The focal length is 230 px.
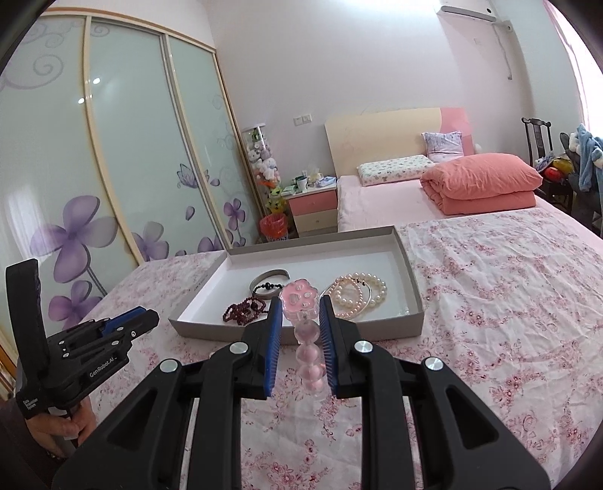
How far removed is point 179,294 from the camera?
40.6 cm

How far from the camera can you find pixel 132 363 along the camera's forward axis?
0.25 m

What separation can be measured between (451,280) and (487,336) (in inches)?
4.01

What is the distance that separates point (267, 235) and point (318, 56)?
183.9cm

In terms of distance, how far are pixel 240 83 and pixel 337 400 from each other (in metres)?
2.58

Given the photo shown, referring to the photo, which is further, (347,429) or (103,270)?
(103,270)

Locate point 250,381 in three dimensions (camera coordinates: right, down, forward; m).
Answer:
(-0.016, 0.044, 0.064)

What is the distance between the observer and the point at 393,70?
162.3 cm

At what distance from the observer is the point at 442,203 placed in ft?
3.48

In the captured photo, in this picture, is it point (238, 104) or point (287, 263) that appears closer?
point (287, 263)

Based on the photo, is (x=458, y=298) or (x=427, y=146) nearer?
(x=458, y=298)

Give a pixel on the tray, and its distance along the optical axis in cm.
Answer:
(413, 298), 23.6 cm

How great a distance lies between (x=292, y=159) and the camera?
222.6cm

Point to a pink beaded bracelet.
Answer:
(307, 351)

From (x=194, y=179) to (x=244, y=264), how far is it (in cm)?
135.1

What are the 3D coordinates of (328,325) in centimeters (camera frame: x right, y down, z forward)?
(1.1, 3.4, 9.4)

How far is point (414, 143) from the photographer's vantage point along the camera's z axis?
1.86 m

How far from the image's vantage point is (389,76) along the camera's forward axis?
1662 millimetres

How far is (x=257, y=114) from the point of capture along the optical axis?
205.5 cm
